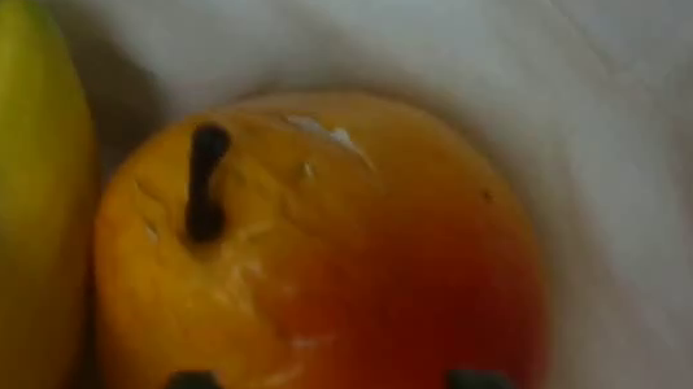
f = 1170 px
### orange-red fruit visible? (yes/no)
Yes

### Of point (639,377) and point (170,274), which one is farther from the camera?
point (639,377)

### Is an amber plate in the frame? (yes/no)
No

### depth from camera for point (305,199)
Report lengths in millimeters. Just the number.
164

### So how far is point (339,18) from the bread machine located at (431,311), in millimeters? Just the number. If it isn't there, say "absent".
absent

